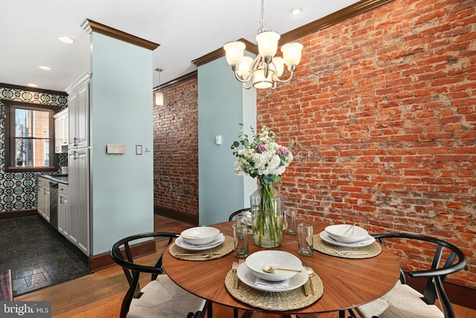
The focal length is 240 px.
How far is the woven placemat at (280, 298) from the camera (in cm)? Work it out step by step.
Edge pixels: (225, 288), (323, 292)
Real size ~ 35.0 cm
Size in the image = sqrt((323 - 225)**2 + (292 - 288)**2) = 98 px
Distance from the camera = focal length * real size / size in the image = 240 * 35.0 / 98 = 85.7 cm
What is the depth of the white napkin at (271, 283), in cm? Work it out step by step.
Edge pixels: (254, 282), (289, 284)
Real size ~ 13.0 cm
Size in the image = sqrt((289 - 254)**2 + (284 - 282)**2) = 35 px
Distance from the camera = focal length * real size / size in the image = 240 * 13.0 / 35 = 89.1 cm
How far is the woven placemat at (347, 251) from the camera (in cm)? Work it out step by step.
Edge pixels: (313, 244), (381, 251)
Real size ~ 36.2 cm
Size in the image = sqrt((381 - 313)**2 + (251 - 244)**2) = 68 px
Distance from the camera = focal length * real size / size in the image = 240 * 36.2 / 68 = 127.8 cm
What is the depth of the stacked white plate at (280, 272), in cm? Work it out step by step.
Edge pixels: (236, 271), (308, 271)
Real size ~ 28.4 cm
Size in the image = 308 - 236 = 72 px
Distance from the camera = focal length * real size / size in the image = 240 * 28.4 / 72 = 94.7 cm
